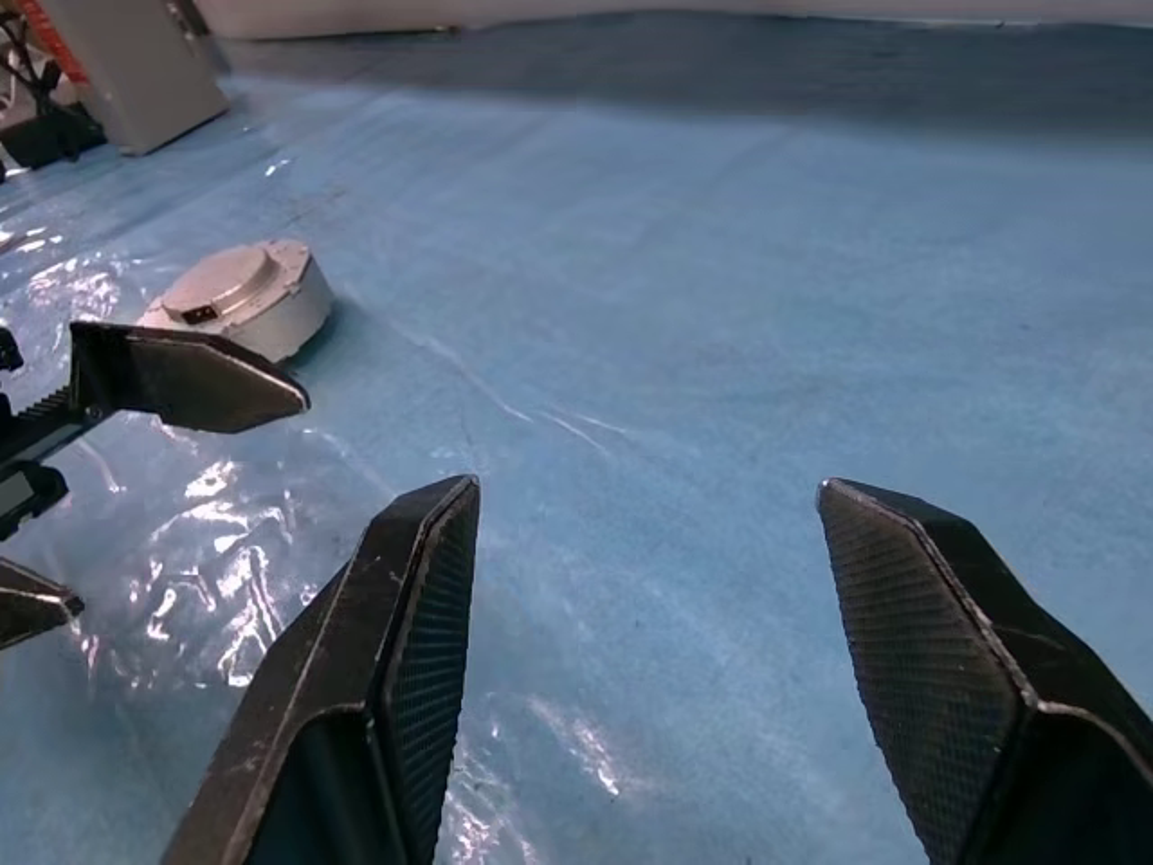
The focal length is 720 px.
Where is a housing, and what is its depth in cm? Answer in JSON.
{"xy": [240, 303], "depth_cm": 33.1}
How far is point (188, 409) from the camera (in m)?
0.21
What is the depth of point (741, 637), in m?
0.19
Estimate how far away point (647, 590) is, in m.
0.21
